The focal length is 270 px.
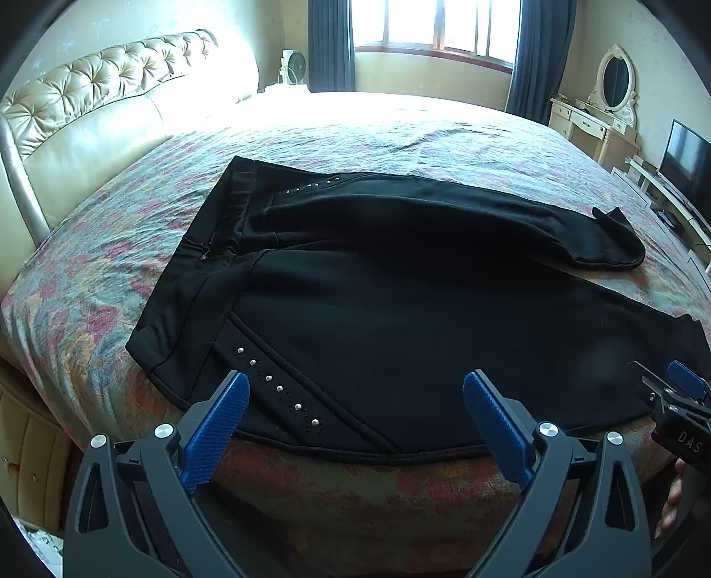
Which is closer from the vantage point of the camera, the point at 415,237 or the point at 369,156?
the point at 415,237

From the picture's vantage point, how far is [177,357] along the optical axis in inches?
7.45

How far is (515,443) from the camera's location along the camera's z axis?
0.214 feet

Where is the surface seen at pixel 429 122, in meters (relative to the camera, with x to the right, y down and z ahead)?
(0.243, -0.569, 0.729)

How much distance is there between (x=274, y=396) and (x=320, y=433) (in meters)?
0.041

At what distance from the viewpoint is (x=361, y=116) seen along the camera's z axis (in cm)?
74.9

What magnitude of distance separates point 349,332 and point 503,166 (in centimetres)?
56.4

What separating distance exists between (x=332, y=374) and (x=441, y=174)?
0.413 m

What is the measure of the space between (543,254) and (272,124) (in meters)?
0.854

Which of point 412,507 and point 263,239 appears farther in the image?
point 263,239

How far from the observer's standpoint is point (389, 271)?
0.832 ft

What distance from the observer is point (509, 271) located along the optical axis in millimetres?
257

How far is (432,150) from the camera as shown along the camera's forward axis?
533 mm

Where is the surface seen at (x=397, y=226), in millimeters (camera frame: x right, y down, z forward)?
(46, -78, 284)

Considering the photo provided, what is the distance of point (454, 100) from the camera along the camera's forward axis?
7.474 feet

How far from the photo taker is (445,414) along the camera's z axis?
16.7 cm

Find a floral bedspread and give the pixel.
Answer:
[111,276]

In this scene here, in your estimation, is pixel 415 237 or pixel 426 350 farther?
pixel 415 237
